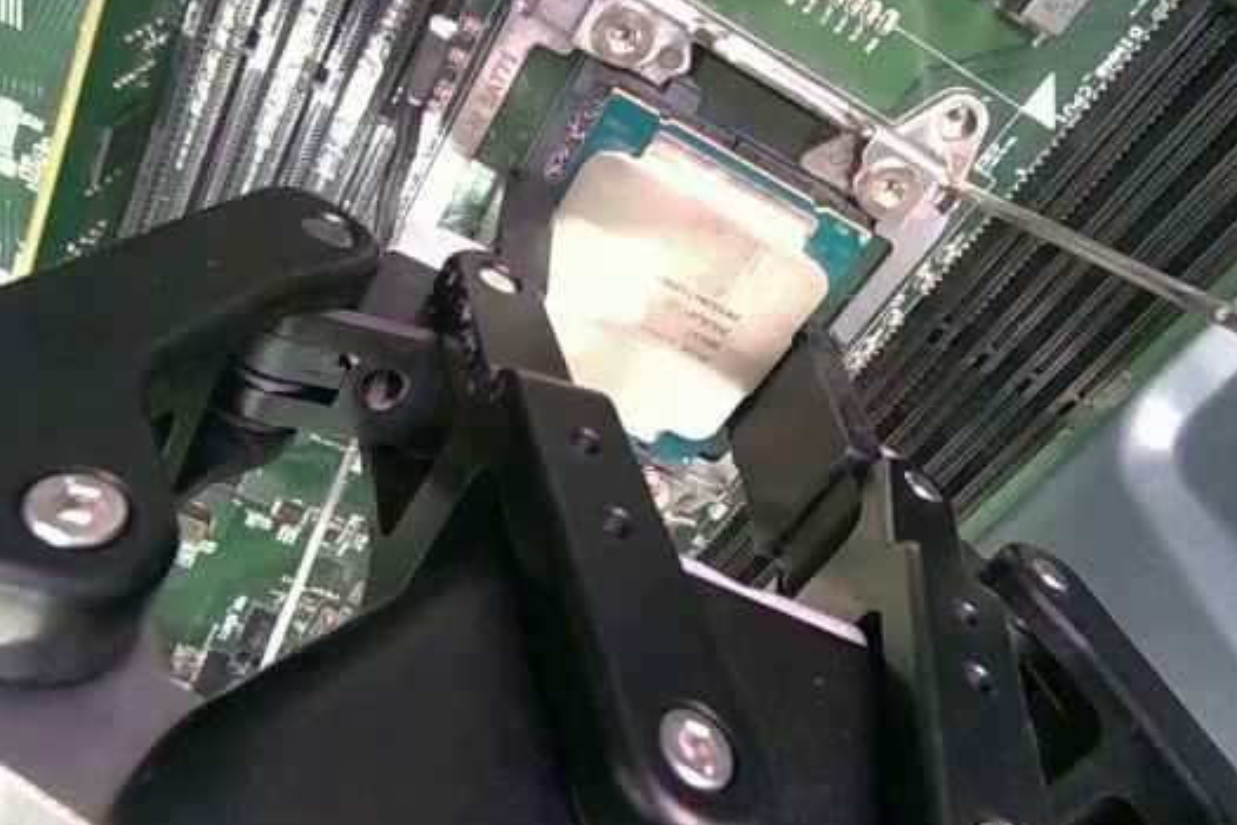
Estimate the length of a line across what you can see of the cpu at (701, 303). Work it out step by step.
Actual size ≈ 4.3 cm
Edge pixels: (554, 214), (783, 353)
Size in pixels = √((783 − 554)² + (353 − 214)²) = 268 px
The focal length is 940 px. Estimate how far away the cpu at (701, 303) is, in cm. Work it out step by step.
Distance from the camera = focal length × actual size / size in pixels = 940 × 4.3 / 268 = 15.1 cm
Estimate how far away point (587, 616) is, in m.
0.067
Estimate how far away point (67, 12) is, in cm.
13.3
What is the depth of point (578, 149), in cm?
13.6
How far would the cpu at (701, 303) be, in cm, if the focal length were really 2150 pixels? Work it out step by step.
Distance from the camera = focal length × actual size / size in pixels = 2150 × 4.3 / 268 = 34.5 cm
